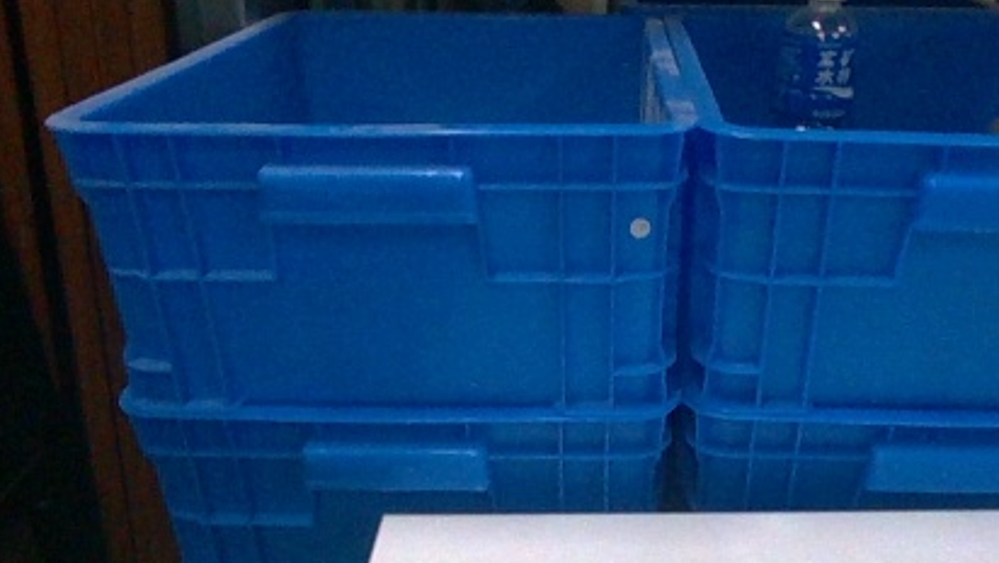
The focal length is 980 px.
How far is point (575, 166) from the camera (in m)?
0.470
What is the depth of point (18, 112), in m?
0.876
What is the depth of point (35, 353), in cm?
97.6
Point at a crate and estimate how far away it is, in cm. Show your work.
Pixel: (415, 200)
Opposite edges: (89, 206), (676, 213)
Apparent span = sqrt((676 - 89)^2 + (213 - 206)^2) = 587 px
Actual span: about 28.8 cm
Depth = focal length * actual span / apparent span = 980 * 28.8 / 587 = 48.1 cm
